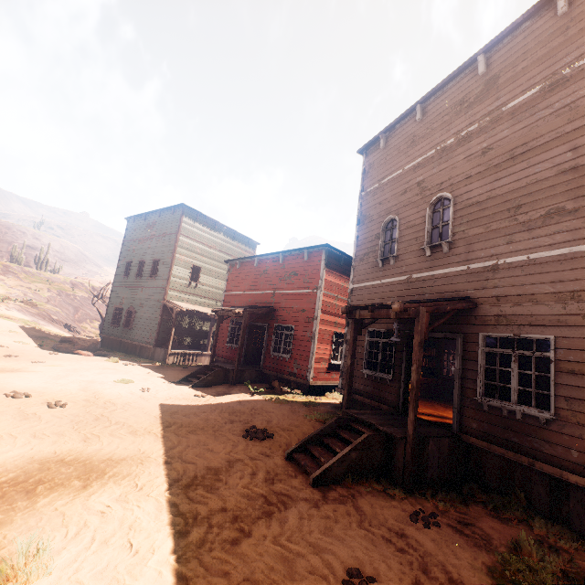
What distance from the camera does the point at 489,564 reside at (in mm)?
3975

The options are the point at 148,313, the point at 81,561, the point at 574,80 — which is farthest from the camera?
the point at 148,313

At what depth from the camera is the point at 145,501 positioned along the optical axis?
4320mm

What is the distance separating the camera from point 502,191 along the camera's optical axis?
7.02m

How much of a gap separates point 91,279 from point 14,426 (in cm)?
6416

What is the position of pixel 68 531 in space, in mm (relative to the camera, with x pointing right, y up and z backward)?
(-2706, -2883, -3527)

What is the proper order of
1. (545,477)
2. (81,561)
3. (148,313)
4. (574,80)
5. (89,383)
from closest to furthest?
(81,561) < (545,477) < (574,80) < (89,383) < (148,313)

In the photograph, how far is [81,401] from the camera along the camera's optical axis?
8.49 metres

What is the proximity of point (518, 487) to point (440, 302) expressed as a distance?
3.88 m

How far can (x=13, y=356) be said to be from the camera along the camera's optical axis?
1445cm

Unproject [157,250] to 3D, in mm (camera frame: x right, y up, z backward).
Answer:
(-10069, 3106, -21844)

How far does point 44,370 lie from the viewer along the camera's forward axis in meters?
12.1

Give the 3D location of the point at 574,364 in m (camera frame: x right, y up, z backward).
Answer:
(5.07, -1.29, -5.26)

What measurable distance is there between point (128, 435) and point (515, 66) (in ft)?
42.3

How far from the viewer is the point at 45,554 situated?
2.99m

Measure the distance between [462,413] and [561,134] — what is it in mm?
6395

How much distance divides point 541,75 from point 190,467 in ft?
37.2

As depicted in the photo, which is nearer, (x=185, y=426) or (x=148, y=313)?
(x=185, y=426)

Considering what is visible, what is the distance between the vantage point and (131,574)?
306 centimetres

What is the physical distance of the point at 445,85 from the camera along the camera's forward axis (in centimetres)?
923

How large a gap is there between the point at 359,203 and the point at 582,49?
717cm

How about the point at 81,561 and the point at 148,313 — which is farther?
the point at 148,313

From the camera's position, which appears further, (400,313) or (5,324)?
(5,324)
